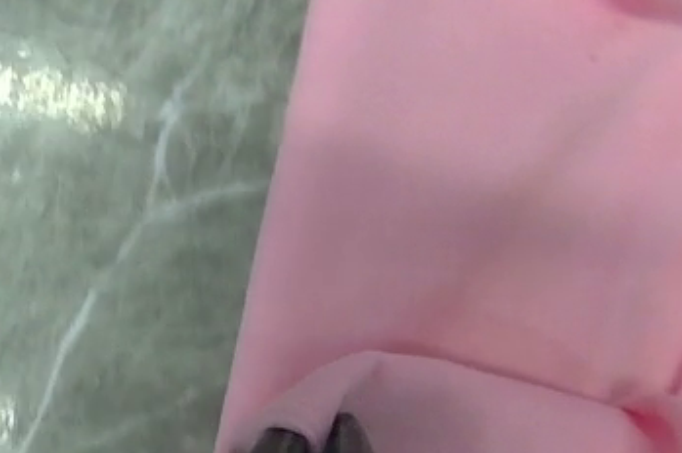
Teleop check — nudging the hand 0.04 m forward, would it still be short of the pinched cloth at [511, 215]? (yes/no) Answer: yes
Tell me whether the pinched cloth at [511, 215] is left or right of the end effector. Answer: right
